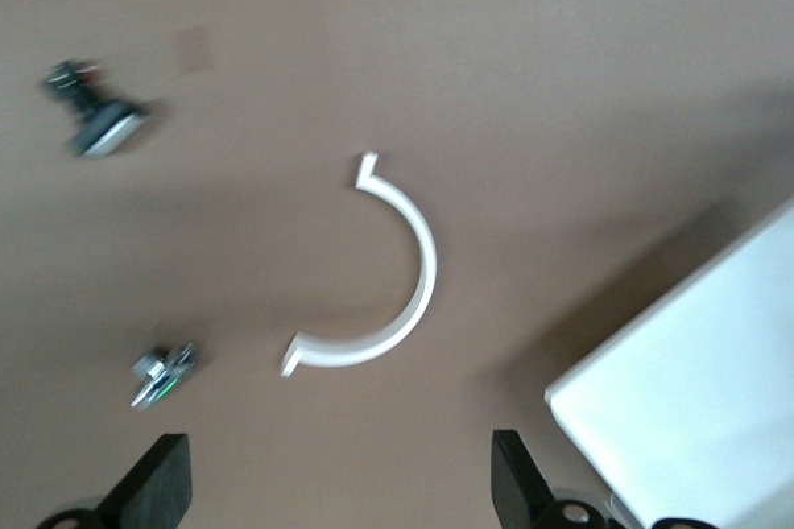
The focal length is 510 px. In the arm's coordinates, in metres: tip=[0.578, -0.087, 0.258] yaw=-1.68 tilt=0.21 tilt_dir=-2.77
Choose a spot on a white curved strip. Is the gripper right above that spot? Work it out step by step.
White curved strip: pixel (311, 350)
Where the gripper would land: (330, 238)
Gap right in the picture ≈ -0.020 m
Gap up in the picture ≈ -0.093 m
Picture right, in the arm's axes = (cos(yaw), sin(yaw)) = (cos(-1.68), sin(-1.68)) = (-0.109, -0.994)
Picture up, in the arm's axes = (-sin(yaw), cos(yaw)) = (0.994, -0.109)
Move = gap right * picture right + gap up * picture up = -0.020 * (-0.109, -0.994) + (-0.093) * (0.994, -0.109) = (-0.090, 0.030) m
Goal = tip + move = (0.578, -0.087) + (-0.090, 0.030) = (0.488, -0.057) m
Length of the move = sqrt((-0.090)^2 + 0.030^2) = 0.095 m
Lined up (within 0.02 m)? 0.095 >= 0.02, so no
